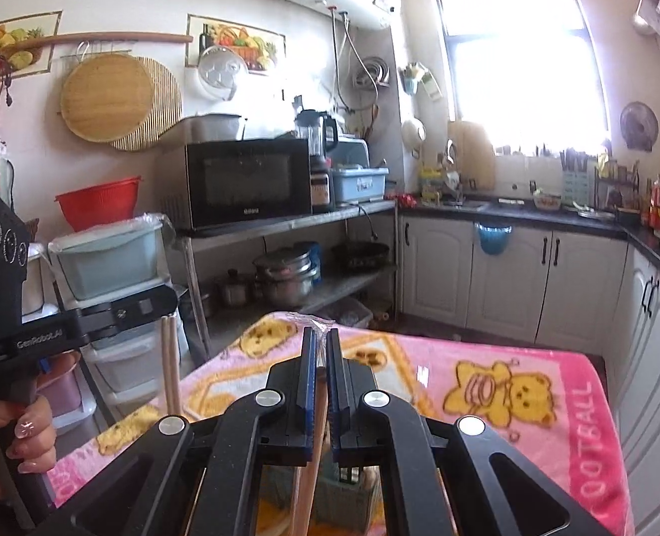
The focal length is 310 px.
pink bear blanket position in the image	(549, 384)
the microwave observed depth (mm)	875
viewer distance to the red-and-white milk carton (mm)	not in the image
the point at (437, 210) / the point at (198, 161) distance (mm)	1162
